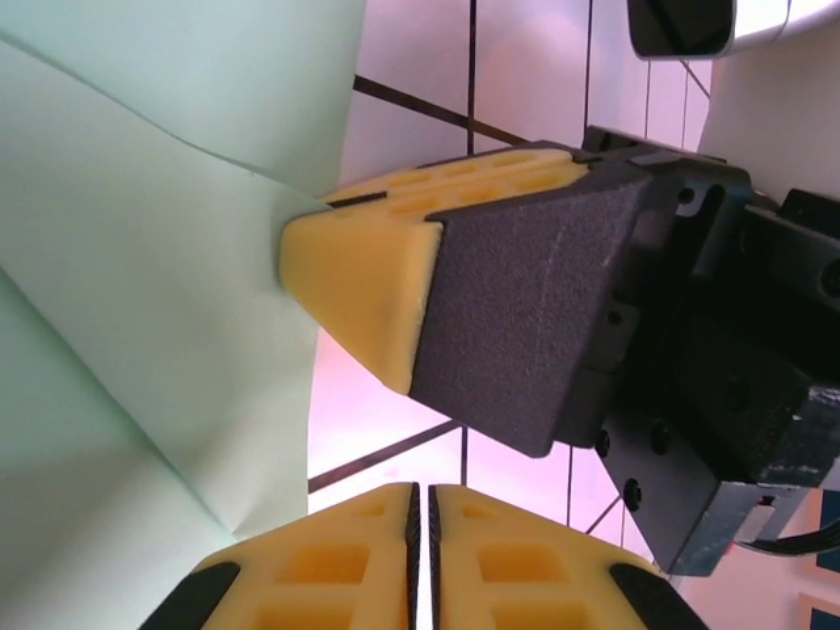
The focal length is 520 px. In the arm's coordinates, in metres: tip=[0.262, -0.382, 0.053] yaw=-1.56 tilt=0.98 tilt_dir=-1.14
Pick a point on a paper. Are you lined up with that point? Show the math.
Paper: at (138, 239)
Where the gripper would land if lowered vertically: (274, 454)
Error right in the image ≈ -0.027 m
Error up in the image ≈ 0.048 m
Image right, in the arm's axes = (cos(yaw), sin(yaw)) = (cos(-1.56), sin(-1.56)) = (0.011, -1.000)
Image up, in the arm's axes = (-sin(yaw), cos(yaw)) = (1.000, 0.011)
Move = error right · image right + error up · image up = -0.027 · (0.011, -1.000) + 0.048 · (1.000, 0.011) = (0.048, 0.028) m
Goal = tip + move = (0.262, -0.382) + (0.048, 0.028) = (0.310, -0.354) m
Distance to move = √(0.048² + 0.028²) = 0.056 m
Lined up (within 0.02 m)? 0.056 ≥ 0.02, so no
